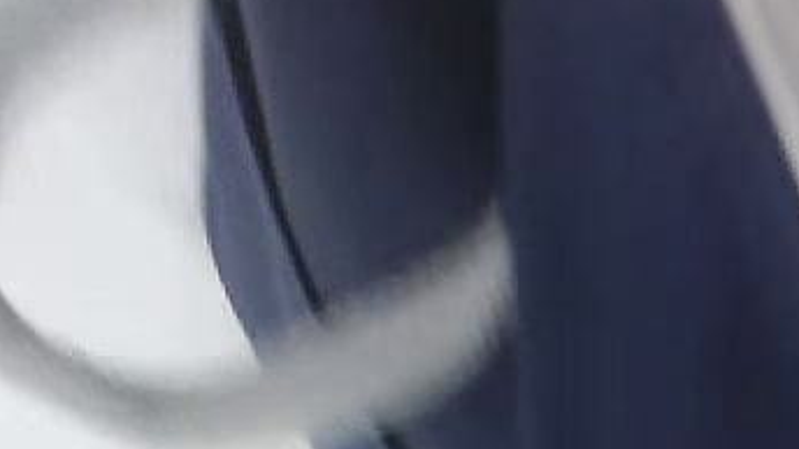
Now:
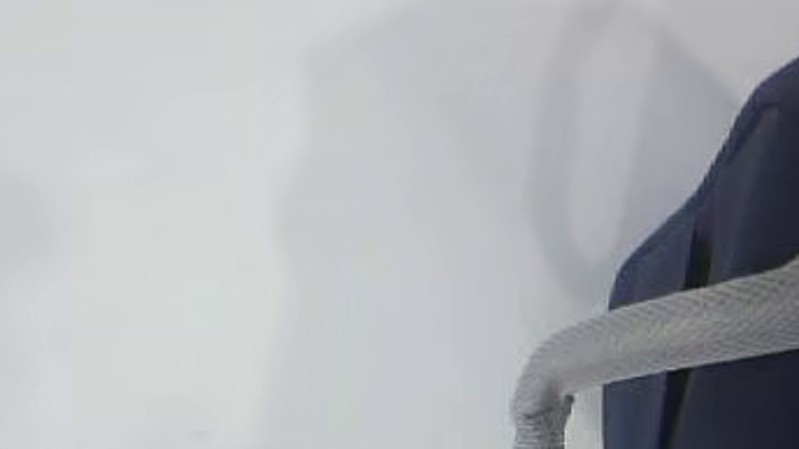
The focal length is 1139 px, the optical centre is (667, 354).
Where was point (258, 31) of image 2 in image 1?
out of view
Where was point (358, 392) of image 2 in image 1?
out of view
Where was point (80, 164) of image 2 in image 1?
out of view
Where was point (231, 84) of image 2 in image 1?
out of view
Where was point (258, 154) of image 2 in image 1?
out of view
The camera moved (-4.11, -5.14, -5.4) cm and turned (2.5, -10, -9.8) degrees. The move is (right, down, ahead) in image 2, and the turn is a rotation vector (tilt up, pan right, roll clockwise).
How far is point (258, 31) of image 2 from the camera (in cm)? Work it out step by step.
In image 1: out of view, so can't triangulate
Estimated depth ~ 42.7 cm
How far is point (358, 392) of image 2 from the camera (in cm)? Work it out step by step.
In image 1: out of view, so can't triangulate
Estimated depth ~ 40.3 cm
